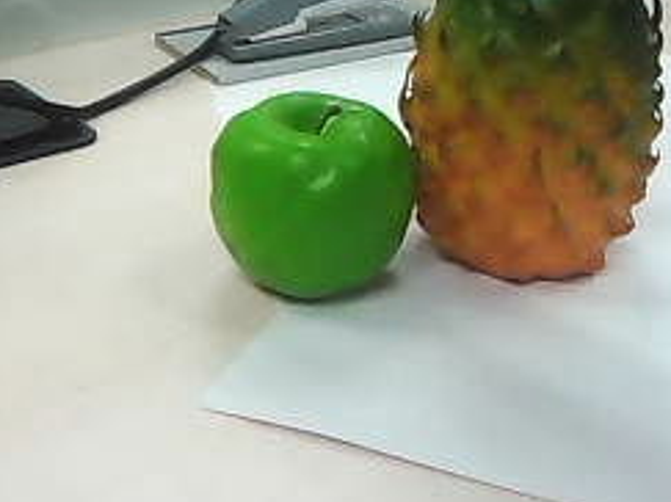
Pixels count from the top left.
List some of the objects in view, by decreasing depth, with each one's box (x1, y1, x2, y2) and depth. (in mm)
white paper sheet: [213, 55, 411, 124], 703 mm
green apple: [210, 91, 417, 298], 450 mm

